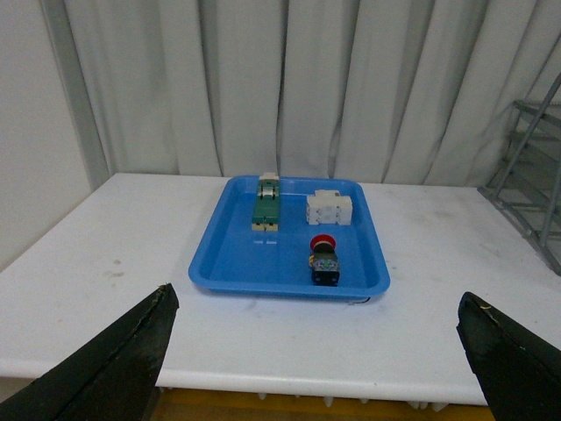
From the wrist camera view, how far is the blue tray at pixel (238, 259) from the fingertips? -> 43.5 cm.
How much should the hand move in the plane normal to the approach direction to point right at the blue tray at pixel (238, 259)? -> Left 7.1 cm, down 25.1 cm.
